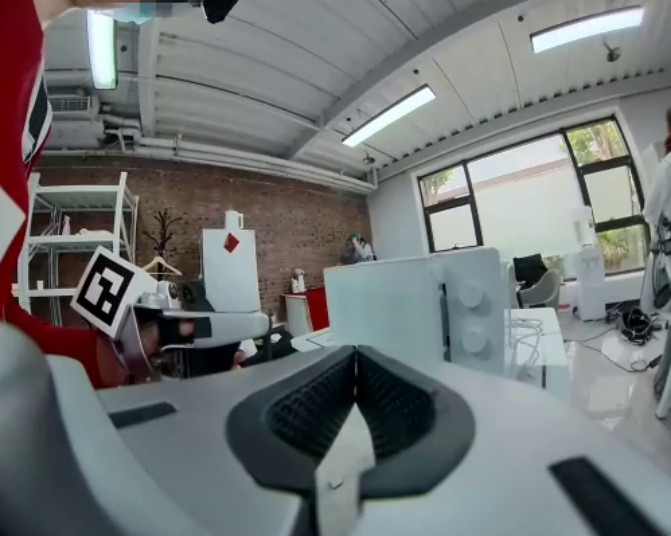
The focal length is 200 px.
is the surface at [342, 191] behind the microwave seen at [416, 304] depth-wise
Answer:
Yes
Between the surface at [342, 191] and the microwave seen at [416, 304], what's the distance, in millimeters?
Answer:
3589
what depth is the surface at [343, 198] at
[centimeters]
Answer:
362.2
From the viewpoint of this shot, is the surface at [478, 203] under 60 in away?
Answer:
No
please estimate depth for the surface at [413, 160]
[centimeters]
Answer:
303.2
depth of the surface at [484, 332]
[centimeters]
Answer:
26.0
